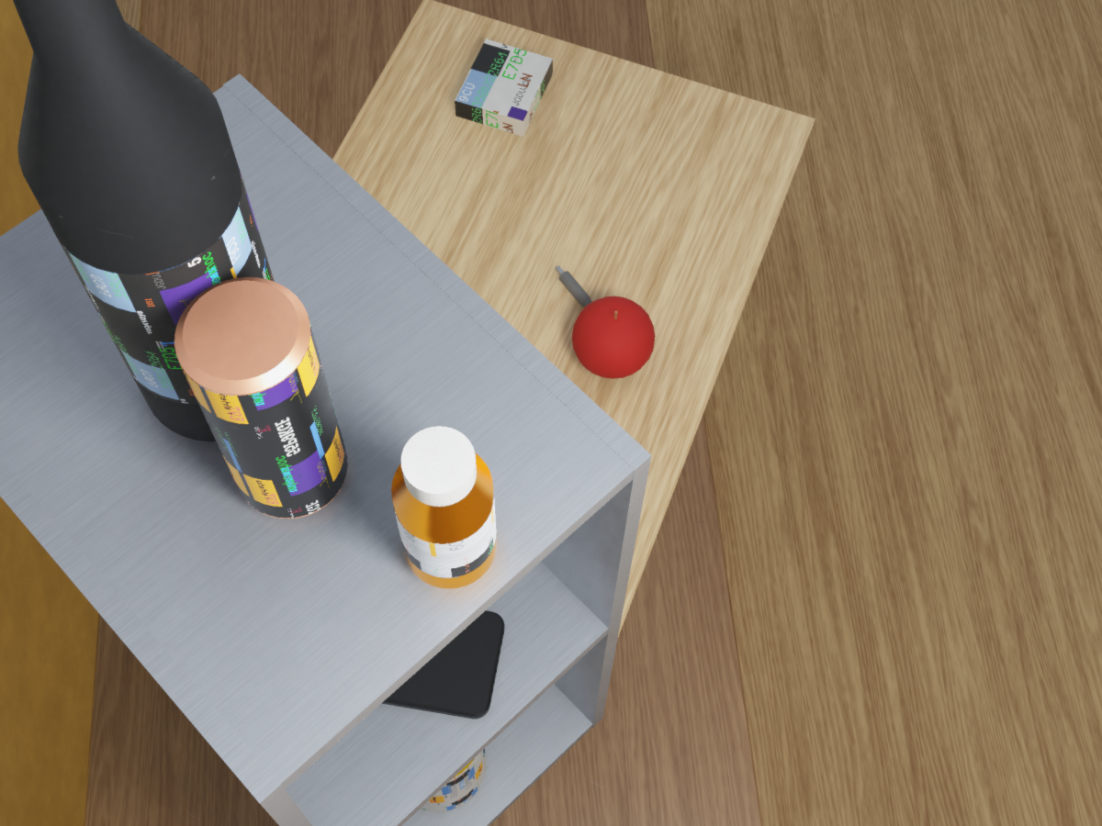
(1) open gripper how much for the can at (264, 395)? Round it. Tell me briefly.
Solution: 5 cm or so.
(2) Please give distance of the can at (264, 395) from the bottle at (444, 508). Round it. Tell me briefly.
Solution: Just about 9 cm.
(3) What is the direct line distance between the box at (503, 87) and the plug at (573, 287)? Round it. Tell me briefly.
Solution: I'd say 23 cm.
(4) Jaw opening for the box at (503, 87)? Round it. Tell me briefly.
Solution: Close to 8 cm.
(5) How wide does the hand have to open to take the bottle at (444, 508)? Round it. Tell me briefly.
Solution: It's about 4 cm across.
